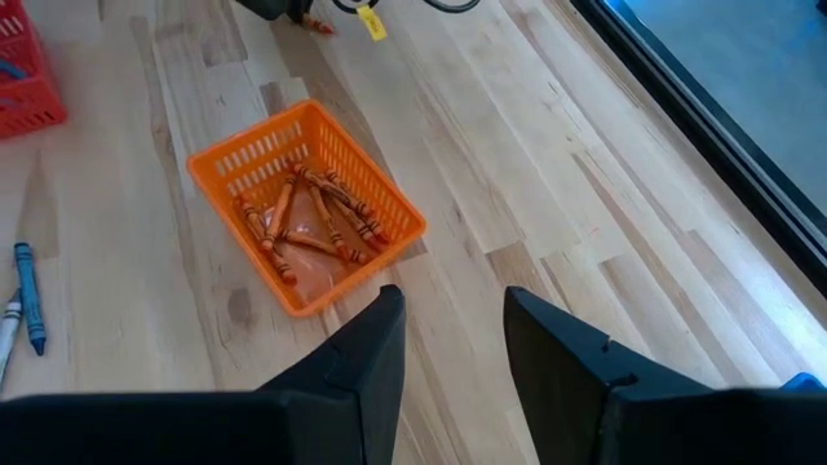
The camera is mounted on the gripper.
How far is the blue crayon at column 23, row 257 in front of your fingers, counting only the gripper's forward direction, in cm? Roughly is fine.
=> 19
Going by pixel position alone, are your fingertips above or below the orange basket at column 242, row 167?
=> below
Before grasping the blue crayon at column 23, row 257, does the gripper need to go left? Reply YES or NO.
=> YES
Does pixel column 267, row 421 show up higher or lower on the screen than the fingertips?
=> lower
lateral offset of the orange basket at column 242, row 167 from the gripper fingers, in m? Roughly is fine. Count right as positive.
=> -0.16
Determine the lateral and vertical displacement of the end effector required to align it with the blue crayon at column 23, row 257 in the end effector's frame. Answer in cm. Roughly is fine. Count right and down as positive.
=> (-31, 7)
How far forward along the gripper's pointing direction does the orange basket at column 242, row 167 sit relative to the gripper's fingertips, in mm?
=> 240
